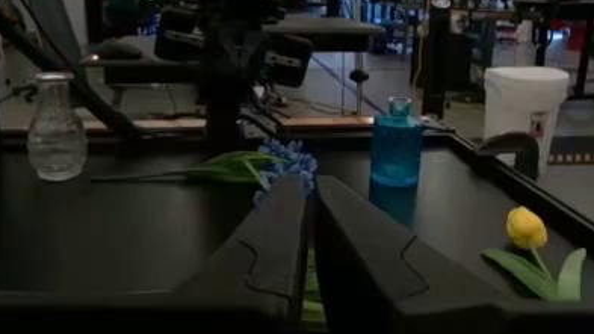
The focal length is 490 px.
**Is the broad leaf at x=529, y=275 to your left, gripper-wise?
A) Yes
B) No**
B

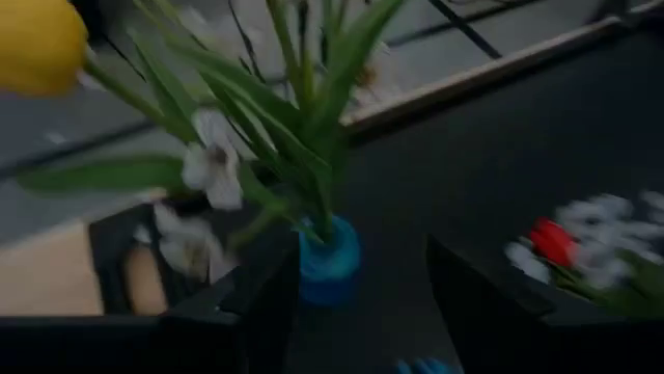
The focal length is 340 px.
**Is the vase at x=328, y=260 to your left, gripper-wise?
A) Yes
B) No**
A

